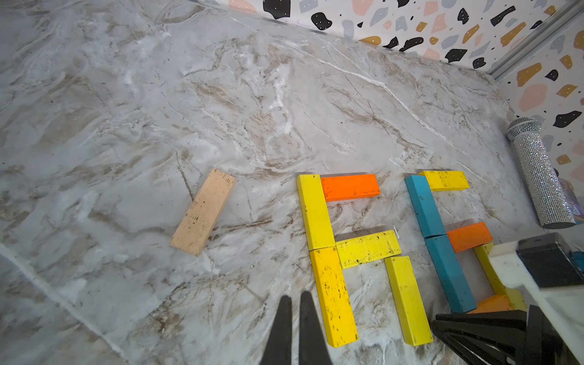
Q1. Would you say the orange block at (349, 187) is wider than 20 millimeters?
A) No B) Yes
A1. B

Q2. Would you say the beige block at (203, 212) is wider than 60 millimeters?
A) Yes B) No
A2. B

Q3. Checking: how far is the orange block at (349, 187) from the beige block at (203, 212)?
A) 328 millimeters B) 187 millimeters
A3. B

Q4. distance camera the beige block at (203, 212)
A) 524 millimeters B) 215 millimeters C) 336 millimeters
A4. B

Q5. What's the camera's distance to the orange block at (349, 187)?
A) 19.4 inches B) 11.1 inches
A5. B

